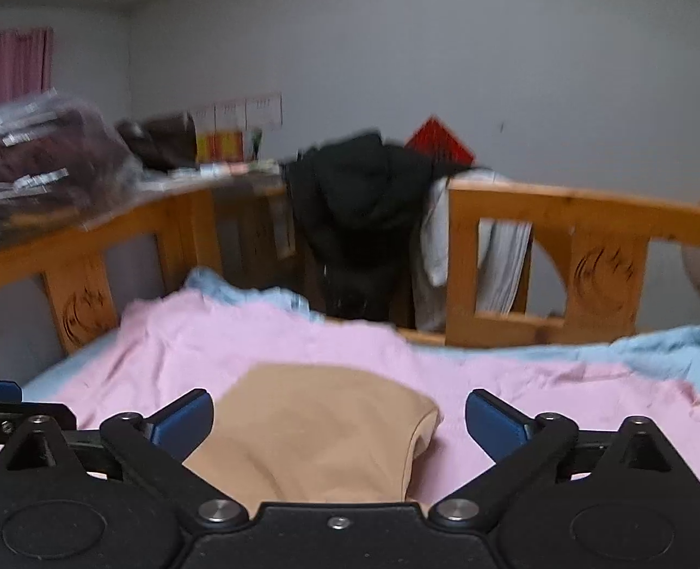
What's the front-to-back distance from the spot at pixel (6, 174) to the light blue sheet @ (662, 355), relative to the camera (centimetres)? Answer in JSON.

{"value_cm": 6.3}

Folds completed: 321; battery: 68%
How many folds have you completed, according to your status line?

321 folds

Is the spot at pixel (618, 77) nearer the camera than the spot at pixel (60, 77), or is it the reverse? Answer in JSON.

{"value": "spot at pixel (618, 77)"}

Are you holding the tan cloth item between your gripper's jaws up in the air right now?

No, it's lying down.

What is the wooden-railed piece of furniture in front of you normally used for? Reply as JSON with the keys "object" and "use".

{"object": "bed", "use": "sleeping"}

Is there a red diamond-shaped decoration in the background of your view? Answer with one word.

Yes

